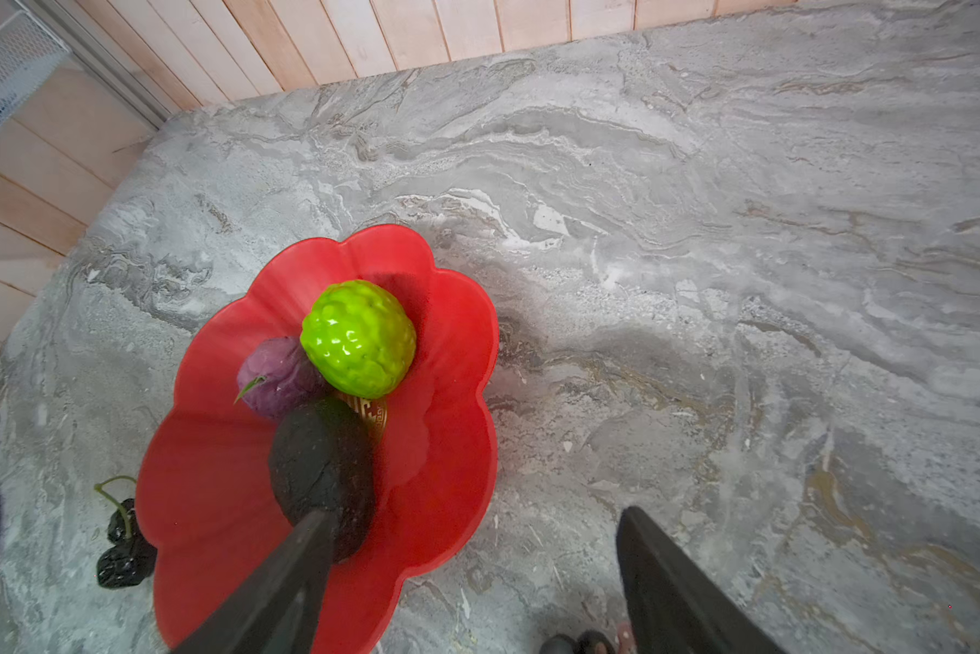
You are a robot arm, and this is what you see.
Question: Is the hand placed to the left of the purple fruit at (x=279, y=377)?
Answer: no

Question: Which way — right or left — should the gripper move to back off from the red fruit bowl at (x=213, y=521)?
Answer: right

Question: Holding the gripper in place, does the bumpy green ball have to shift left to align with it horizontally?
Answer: no

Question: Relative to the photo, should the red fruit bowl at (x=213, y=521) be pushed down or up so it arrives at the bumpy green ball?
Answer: up

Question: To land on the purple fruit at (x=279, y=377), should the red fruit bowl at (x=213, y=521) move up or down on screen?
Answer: up

